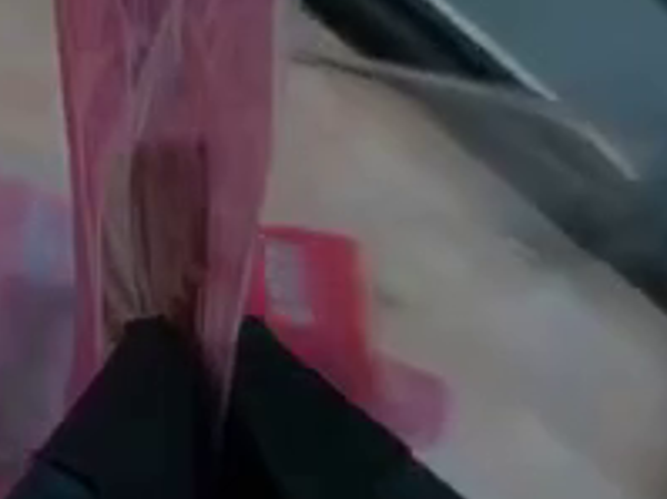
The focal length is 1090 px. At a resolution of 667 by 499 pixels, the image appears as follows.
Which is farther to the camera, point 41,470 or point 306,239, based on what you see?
point 306,239

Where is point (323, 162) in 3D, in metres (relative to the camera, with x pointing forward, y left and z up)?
(0.358, 0.004, 0.028)

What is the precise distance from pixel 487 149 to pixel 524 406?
8.5cm

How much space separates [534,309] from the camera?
385 mm

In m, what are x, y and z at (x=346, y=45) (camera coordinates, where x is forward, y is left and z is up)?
(0.372, -0.004, 0.068)

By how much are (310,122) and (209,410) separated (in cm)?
27.8

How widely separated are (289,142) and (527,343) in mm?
102

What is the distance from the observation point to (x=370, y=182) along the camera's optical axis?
36.5 cm

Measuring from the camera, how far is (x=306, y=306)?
1.081 ft

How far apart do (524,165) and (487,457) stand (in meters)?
0.098

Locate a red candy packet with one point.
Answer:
[175, 68]

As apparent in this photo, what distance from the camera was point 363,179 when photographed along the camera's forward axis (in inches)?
14.32

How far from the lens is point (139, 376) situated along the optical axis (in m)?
0.088

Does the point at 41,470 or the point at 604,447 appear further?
the point at 604,447

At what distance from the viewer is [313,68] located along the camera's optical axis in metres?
0.363

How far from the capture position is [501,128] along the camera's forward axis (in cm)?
38.7

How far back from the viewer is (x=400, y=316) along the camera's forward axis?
1.180ft
